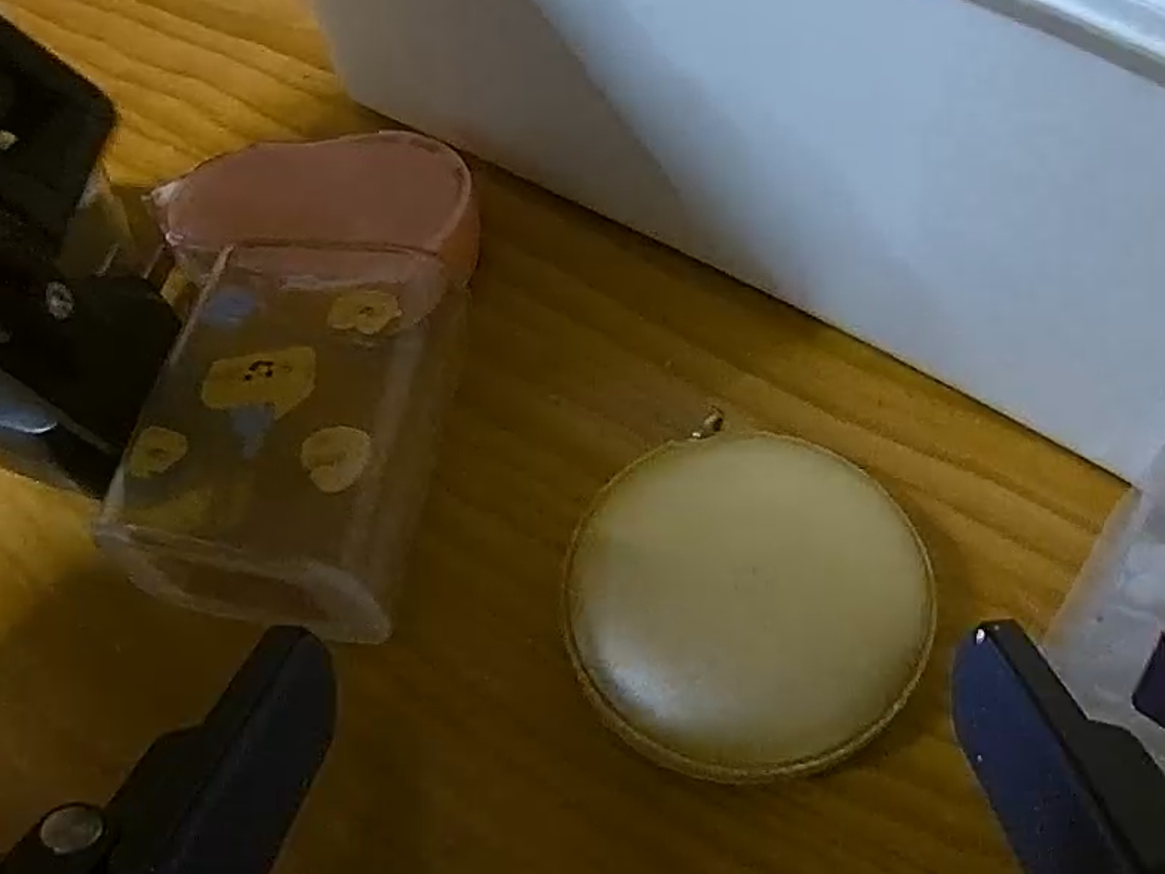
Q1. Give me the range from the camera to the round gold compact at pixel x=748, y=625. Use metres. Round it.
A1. 0.12 m

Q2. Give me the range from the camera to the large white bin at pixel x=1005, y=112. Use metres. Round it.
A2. 0.11 m

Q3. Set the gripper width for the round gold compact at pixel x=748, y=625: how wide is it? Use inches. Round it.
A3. 2 in

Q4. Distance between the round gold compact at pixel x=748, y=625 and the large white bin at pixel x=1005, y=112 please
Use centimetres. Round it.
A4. 8 cm

